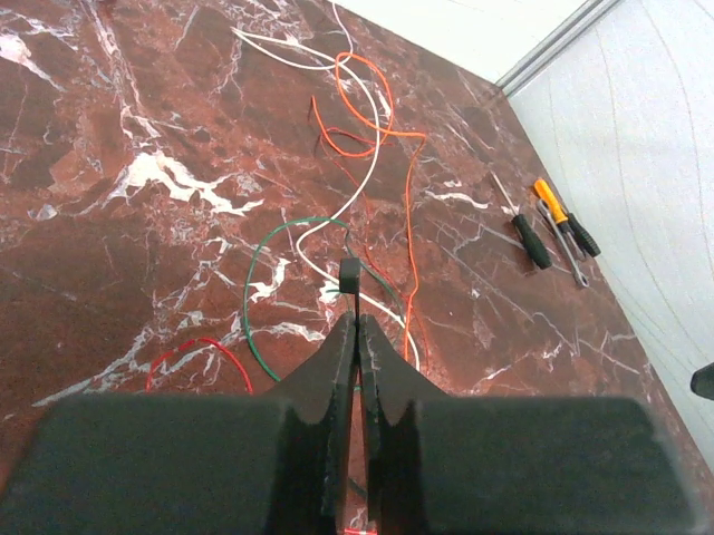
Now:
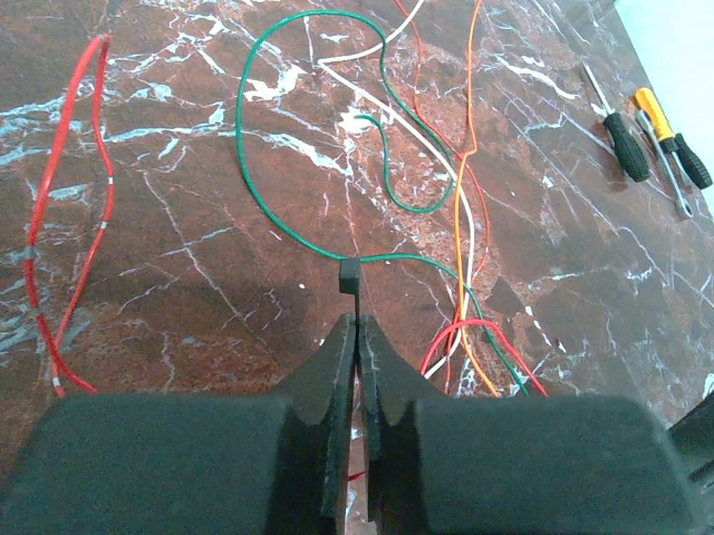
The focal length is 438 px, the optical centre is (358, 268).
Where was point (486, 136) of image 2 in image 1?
[426, 268]
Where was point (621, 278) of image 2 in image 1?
[539, 359]
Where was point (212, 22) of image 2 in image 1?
[220, 242]
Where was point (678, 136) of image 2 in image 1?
[570, 216]
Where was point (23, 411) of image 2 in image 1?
out of view
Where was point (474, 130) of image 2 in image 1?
[416, 267]
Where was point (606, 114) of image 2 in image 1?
[513, 213]
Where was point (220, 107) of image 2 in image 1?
[237, 315]
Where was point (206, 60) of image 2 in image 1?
[221, 278]
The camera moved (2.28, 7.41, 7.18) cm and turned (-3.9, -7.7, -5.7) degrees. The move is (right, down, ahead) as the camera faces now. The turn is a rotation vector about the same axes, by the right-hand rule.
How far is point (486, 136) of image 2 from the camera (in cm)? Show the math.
In image 1: (426, 268)
Lens distortion: small
Without the rotation = (426, 268) rotated by (3.9, 7.7, 5.7) degrees = (489, 248)
Shift in y = 248 - 136 = 112 px
Pixels from centre = 248 - 268 = -20 px
Depth = (focal length × move down - pixels from centre × move ahead) / shift = (438 × 7.41 - (-20) × 7.18) / 112 = (3245.58 - (-143.6)) / 112 = 3389.18 / 112 = 30.3 cm
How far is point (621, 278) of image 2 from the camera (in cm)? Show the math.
In image 1: (539, 359)
Lens distortion: small
Without the rotation = (539, 359) rotated by (3.9, 7.7, 5.7) degrees = (600, 355)
Shift in y = 355 - 278 = 77 px
Pixels from centre = 355 - 268 = 87 px
Depth = (focal length × move down - pixels from centre × move ahead) / shift = (438 × 7.41 - 87 × 7.18) / 77 = (3245.58 - 624.66) / 77 = 2620.92 / 77 = 34.0 cm
